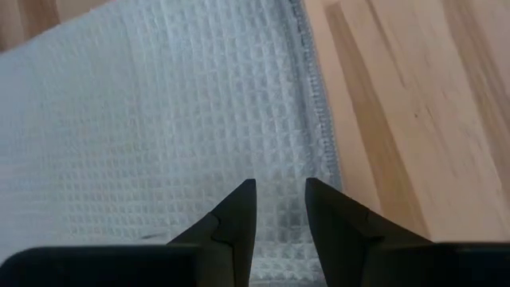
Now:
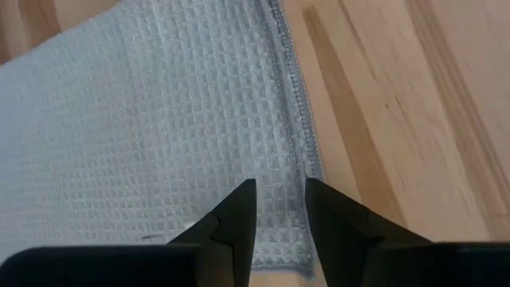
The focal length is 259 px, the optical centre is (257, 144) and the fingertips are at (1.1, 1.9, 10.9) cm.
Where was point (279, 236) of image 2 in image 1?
[293, 252]
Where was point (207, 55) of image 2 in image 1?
[218, 52]
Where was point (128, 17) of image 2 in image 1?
[133, 9]
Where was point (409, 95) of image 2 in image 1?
[443, 105]
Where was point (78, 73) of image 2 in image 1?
[77, 67]
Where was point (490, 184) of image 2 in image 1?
out of view
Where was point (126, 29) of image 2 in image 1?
[130, 21]
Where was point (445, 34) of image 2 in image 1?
[486, 40]
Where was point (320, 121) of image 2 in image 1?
[342, 131]
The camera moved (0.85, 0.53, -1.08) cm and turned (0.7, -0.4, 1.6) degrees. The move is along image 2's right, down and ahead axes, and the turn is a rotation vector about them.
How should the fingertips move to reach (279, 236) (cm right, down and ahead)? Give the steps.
Same point in image 1: (293, 252)
Lens distortion: small
With the camera's turn undone = (293, 252) rotated by (-0.7, 0.4, -1.6) degrees = (298, 255)
Parallax in x = 298 − 279 = 19 px
Pixels from centre = 298 − 257 = 41 px
Depth = (focal length × move right − pixels from centre × move ahead) / parallax = (259 × 0.85 − 41 × (-1.08)) / 19 = (220.15 − (-44.28)) / 19 = 264.43 / 19 = 13.9 cm
Right of the camera = (x − centre x) × depth / focal length = (279 − 257) × 13.9 / 259 = 1.2 cm
Down from the camera = (y − centre y) × depth / focal length = (236 − 144) × 13.9 / 259 = 4.9 cm
From the fingertips = (right, down, depth) − fingertips = (1.2, 4.9, 13.9) − (1.1, 1.9, 10.9) = (0.1, 3.0, 3.0) cm
If I closed now, would that point be between the fingertips? no
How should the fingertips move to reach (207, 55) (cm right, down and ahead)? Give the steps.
Same point in image 1: (218, 52)
Lens distortion: small
With the camera's turn undone = (218, 52) rotated by (-0.7, 0.4, -1.6) degrees = (218, 57)
Parallax in x = 218 − 207 = 11 px
Pixels from centre = 218 − 257 = -39 px
Depth = (focal length × move right − pixels from centre × move ahead) / parallax = (259 × 0.85 − (-39) × (-1.08)) / 11 = (220.15 − 42.12) / 11 = 178.03 / 11 = 16.2 cm
Right of the camera = (x − centre x) × depth / focal length = (207 − 257) × 16.2 / 259 = -3.1 cm
Down from the camera = (y − centre y) × depth / focal length = (55 − 144) × 16.2 / 259 = -5.6 cm
From the fingertips = (right, down, depth) − fingertips = (-3.1, -5.6, 16.2) − (1.1, 1.9, 10.9) = (-4.2, -7.5, 5.3) cm
If I closed now, would that point be between the fingertips? no
